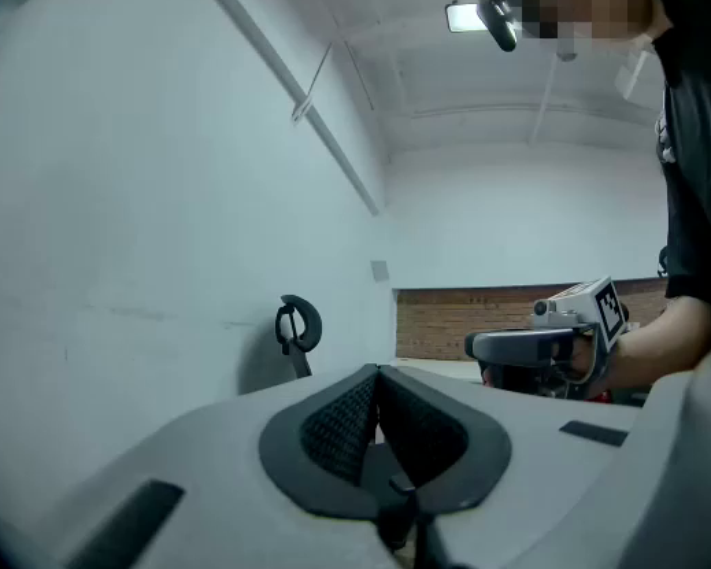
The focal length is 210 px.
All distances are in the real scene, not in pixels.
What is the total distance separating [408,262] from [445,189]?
3.103ft

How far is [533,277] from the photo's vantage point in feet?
4.932

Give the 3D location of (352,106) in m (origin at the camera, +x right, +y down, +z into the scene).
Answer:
(-0.055, -1.449, 1.334)

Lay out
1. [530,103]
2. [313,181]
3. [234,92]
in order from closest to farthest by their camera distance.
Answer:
1. [234,92]
2. [313,181]
3. [530,103]

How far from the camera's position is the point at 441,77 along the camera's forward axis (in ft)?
4.482

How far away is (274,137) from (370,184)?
3.674 feet

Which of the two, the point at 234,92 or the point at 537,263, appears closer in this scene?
the point at 234,92

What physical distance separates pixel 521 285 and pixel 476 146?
70.40 inches

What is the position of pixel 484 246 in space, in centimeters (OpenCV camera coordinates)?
(124.2, -35.4, 174.3)

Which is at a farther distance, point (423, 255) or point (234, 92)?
point (423, 255)

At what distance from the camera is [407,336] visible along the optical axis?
201.6 cm

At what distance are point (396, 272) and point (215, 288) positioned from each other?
1684mm

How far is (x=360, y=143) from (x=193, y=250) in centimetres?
156.9

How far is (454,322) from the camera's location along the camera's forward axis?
6.086 ft

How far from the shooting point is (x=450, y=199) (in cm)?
196.3

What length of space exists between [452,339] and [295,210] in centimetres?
174.5

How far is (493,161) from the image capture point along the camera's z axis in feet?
6.006

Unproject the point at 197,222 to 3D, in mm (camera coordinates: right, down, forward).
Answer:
(-491, -177, 545)

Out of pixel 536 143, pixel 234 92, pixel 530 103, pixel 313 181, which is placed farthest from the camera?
pixel 536 143

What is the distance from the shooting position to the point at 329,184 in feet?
4.089

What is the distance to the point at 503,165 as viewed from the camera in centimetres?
177.7

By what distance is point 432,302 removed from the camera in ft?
6.497
